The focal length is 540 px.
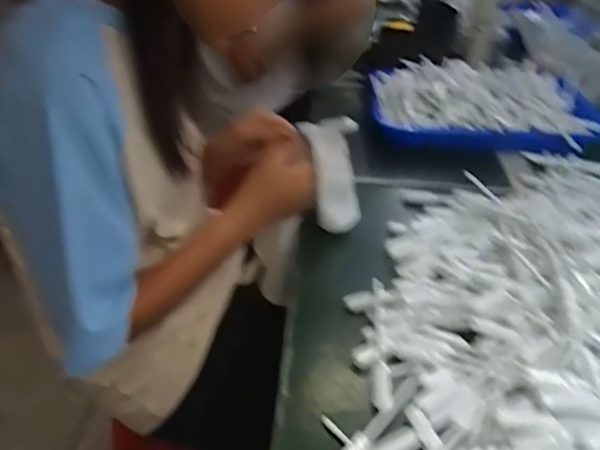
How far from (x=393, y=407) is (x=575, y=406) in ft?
0.470

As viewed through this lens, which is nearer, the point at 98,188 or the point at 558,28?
the point at 98,188

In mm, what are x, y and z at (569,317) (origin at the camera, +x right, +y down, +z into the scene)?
(237, 81, 473)

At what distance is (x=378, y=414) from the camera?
1.460ft

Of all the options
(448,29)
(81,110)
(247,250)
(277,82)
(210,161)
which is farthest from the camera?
(277,82)

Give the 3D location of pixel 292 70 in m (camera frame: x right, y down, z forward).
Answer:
(-0.019, -0.392, 1.361)

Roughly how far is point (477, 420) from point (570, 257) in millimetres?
198

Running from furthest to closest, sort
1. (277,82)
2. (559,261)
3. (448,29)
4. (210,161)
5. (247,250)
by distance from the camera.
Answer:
1. (277,82)
2. (448,29)
3. (247,250)
4. (210,161)
5. (559,261)

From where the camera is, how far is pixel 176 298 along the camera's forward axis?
67.2cm

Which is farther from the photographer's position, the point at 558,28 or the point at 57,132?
the point at 558,28

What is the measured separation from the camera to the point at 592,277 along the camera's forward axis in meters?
0.514

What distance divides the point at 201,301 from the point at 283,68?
0.790m

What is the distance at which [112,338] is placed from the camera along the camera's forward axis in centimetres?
56.6

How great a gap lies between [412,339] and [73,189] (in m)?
0.360

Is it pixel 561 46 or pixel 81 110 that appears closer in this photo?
pixel 81 110

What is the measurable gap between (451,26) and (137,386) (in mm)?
879

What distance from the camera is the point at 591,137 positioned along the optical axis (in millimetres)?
825

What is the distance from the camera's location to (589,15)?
3.488 ft

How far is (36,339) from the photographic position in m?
1.445

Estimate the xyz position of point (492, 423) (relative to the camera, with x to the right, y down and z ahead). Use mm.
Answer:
(158, 163, 443)

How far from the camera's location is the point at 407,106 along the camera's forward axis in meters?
0.887

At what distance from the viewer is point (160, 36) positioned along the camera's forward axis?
640 mm

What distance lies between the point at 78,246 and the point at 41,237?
0.037 metres
